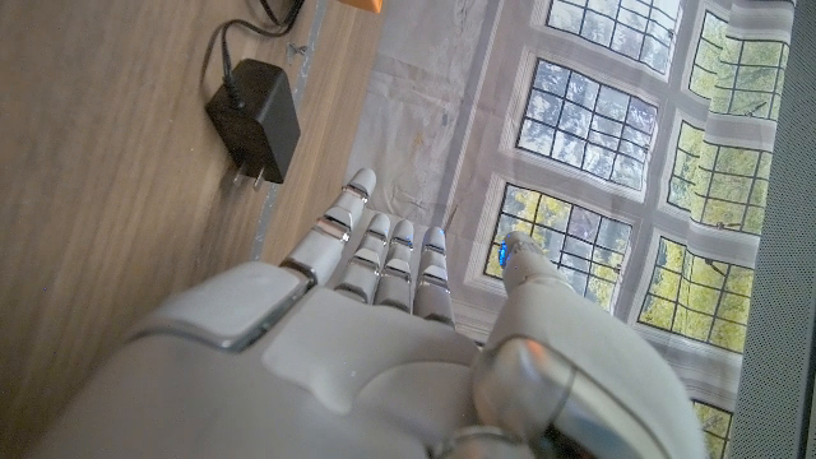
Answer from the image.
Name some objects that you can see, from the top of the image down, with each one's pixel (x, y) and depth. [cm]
black power adapter: [253, 112], 15.6 cm
window print curtain: [633, 140], 56.1 cm

